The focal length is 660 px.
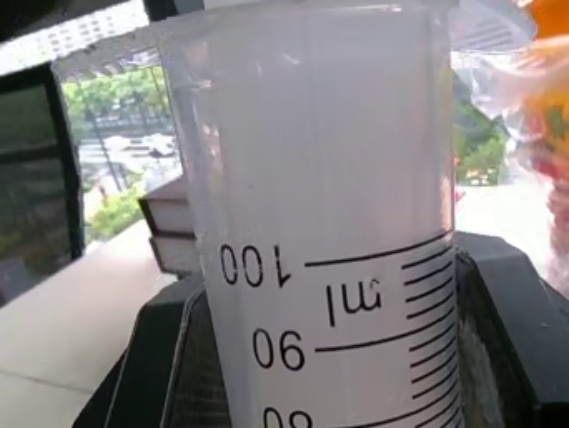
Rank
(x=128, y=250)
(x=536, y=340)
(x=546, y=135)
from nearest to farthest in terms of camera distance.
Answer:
1. (x=536, y=340)
2. (x=546, y=135)
3. (x=128, y=250)

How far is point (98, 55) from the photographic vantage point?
0.082m

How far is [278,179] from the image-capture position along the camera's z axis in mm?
73

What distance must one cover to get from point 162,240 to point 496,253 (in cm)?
56.0

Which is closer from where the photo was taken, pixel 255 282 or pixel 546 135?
pixel 255 282

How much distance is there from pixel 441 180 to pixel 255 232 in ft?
0.074

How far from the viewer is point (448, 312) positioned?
0.261ft

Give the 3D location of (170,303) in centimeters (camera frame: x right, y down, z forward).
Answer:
(-1.5, 1.2, 8.5)

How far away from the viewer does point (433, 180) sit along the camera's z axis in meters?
0.076

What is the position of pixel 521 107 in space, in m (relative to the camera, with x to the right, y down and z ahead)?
(0.148, -0.066, 0.413)

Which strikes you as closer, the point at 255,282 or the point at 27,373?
the point at 255,282

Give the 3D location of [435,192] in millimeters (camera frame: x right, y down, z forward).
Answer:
(17, -2, 76)

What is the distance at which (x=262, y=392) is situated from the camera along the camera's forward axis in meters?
0.079

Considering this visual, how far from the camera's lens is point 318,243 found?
0.241 feet

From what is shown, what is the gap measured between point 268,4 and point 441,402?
0.169ft

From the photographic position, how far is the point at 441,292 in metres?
0.078

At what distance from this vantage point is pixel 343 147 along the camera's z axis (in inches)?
2.84

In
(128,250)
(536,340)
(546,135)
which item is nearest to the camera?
(536,340)

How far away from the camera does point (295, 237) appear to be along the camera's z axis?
0.073m

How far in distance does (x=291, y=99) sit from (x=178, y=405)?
0.035 m

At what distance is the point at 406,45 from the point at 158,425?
1.91 inches

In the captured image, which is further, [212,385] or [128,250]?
[128,250]
